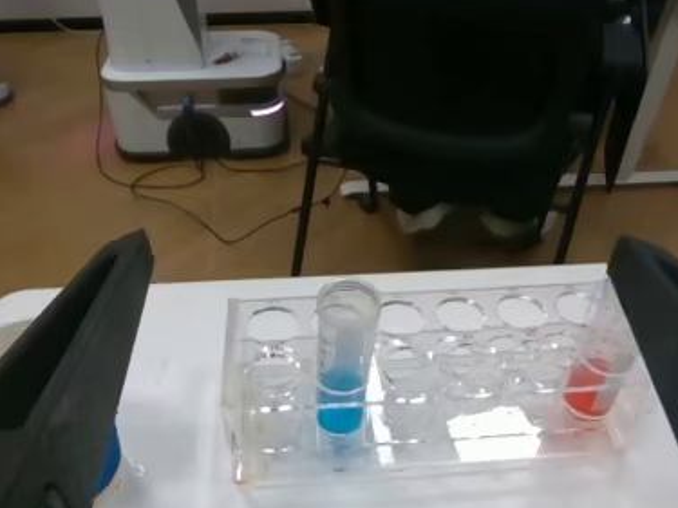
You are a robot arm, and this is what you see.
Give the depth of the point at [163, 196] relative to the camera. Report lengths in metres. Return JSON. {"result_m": 1.80}
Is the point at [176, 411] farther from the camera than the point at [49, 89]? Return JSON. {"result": false}
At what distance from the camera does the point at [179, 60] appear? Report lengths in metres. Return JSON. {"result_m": 1.83}
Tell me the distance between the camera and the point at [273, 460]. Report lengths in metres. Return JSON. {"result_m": 0.34}
